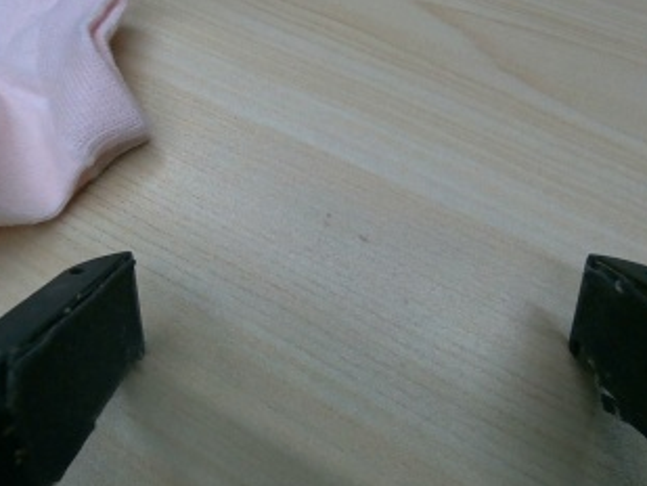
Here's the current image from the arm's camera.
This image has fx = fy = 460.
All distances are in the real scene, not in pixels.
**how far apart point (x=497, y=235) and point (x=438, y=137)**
Just about 0.034 m.

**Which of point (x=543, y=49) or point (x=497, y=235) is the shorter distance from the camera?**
The nearer one is point (x=497, y=235).

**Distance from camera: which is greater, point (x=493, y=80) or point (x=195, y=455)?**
Probably point (x=493, y=80).

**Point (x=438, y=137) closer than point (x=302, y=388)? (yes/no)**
no

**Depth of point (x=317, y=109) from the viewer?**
Depth: 0.136 m.

